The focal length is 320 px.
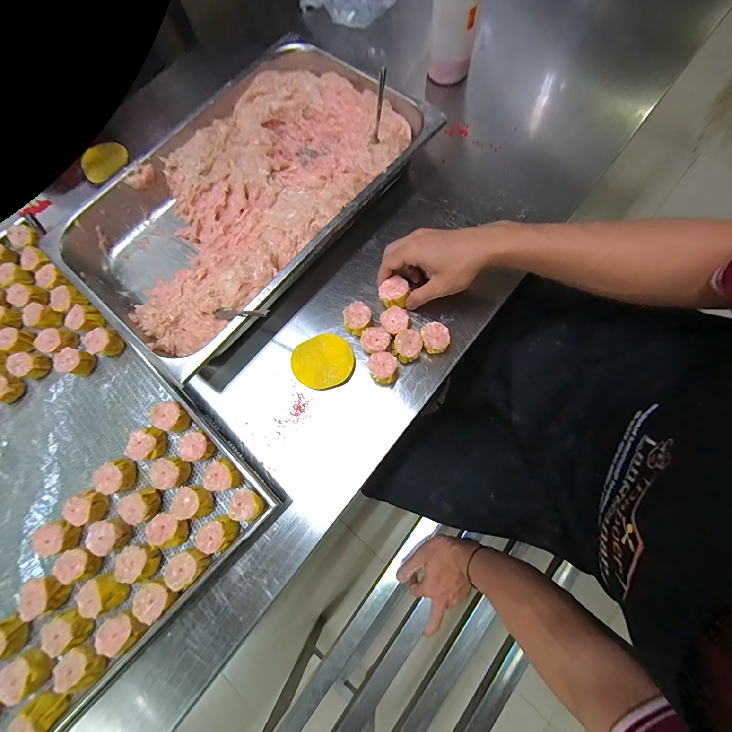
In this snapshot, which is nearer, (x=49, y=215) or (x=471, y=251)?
(x=471, y=251)

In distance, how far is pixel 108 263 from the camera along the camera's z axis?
19.79 inches

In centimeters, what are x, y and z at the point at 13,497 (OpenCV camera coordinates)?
(-46.6, 17.4, 42.5)

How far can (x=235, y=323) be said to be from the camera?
15.64 inches

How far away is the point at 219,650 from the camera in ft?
1.18

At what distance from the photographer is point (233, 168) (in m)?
0.49

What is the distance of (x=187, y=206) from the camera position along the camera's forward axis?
0.50m

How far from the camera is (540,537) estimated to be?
45.0 cm

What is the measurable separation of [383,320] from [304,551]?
29.9 centimetres

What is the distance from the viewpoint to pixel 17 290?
48.0cm

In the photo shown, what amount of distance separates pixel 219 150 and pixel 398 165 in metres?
0.29

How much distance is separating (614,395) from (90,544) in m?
0.62

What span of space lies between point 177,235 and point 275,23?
115.7 cm

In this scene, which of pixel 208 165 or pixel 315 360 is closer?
pixel 315 360

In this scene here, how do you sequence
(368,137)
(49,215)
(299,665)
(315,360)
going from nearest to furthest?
(315,360), (368,137), (49,215), (299,665)

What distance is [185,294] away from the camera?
0.44 meters

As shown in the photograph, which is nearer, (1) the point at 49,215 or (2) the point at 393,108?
(2) the point at 393,108

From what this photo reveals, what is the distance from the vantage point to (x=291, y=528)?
1.285ft

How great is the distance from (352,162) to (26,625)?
70.8 cm

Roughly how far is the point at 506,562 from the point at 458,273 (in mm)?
366

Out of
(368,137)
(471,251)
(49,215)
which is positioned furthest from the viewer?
(49,215)

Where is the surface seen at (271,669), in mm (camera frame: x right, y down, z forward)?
(-349, 1118, 1184)

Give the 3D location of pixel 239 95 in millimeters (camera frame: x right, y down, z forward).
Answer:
(-207, -441, 524)
